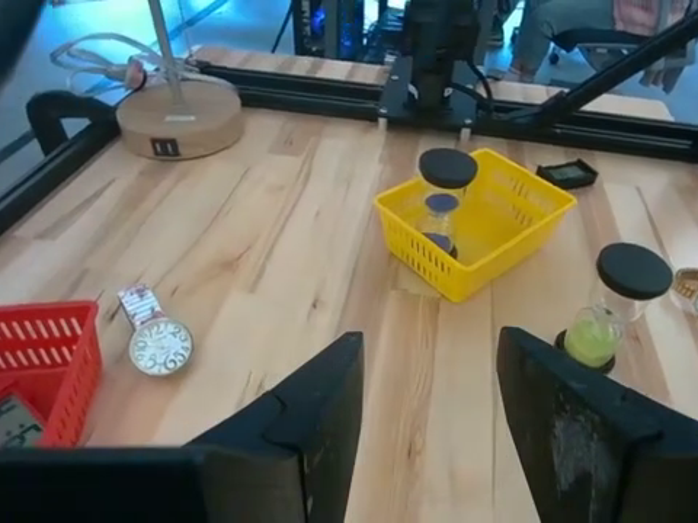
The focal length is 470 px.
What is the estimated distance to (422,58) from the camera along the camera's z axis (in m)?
0.558

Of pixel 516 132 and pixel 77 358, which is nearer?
pixel 77 358

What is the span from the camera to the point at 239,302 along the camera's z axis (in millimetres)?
397

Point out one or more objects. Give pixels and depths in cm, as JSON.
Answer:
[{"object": "black cap", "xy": [448, 167], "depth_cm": 36.1}]

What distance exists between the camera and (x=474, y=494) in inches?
11.08

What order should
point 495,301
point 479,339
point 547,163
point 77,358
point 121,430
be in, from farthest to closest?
point 547,163, point 495,301, point 479,339, point 121,430, point 77,358

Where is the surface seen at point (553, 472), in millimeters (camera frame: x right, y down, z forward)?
(34, 36, 76)

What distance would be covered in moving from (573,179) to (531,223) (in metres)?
0.118

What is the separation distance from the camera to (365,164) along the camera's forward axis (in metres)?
0.548

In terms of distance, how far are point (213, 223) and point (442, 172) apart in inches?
9.27

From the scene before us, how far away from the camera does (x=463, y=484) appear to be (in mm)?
287

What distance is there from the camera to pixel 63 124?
0.589 metres

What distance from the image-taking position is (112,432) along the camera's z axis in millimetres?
317

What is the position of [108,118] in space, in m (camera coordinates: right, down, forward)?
(-0.279, -0.167, 0.575)

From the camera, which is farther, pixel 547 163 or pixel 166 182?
pixel 547 163

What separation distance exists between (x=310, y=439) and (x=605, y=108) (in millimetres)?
732

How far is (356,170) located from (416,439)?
1.058 feet

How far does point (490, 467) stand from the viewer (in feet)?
0.963
